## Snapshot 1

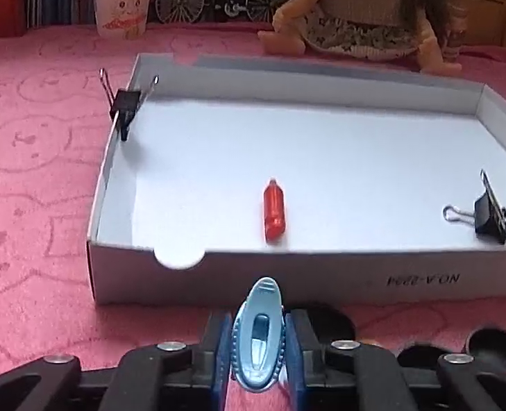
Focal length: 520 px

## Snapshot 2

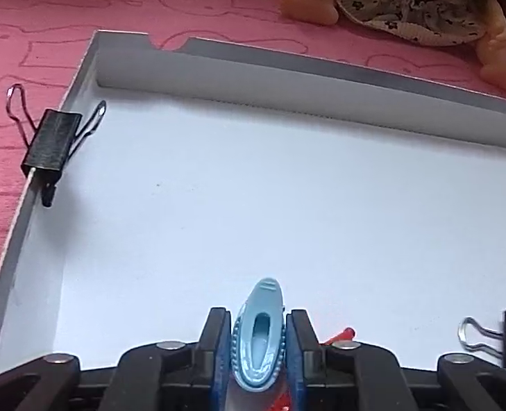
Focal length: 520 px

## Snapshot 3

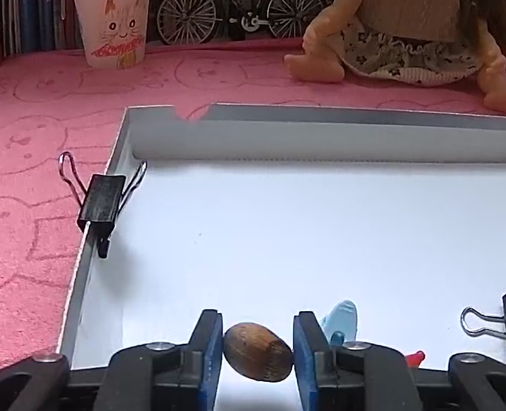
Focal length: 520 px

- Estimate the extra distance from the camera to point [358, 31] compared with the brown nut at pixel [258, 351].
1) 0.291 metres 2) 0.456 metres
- 1
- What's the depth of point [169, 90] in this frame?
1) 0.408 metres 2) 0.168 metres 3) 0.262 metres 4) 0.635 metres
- 1
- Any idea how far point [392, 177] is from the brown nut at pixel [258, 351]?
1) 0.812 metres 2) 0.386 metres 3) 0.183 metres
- 3
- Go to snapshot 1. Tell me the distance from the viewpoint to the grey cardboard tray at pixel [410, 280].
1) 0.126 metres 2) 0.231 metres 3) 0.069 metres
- 2
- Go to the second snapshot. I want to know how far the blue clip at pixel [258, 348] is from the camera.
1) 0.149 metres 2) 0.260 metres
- 1
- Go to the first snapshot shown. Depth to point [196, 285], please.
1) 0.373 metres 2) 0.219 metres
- 2
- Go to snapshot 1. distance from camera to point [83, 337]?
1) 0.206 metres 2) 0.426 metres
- 1
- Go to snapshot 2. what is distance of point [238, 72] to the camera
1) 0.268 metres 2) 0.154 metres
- 1
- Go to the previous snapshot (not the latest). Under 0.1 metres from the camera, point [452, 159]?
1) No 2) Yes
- 1
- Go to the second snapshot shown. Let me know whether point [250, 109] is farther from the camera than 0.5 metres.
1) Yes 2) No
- 2
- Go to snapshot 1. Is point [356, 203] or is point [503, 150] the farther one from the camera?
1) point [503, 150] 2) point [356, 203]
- 1
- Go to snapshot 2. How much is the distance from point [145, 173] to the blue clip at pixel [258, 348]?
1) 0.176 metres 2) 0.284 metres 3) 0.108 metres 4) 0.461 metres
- 3
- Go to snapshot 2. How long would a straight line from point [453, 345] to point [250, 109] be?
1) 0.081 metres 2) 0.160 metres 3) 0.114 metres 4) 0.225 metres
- 2
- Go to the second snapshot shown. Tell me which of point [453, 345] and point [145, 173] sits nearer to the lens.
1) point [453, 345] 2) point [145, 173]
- 1
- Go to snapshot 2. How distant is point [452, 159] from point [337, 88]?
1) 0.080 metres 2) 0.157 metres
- 1
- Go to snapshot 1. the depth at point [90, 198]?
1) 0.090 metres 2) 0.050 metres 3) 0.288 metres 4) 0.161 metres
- 3
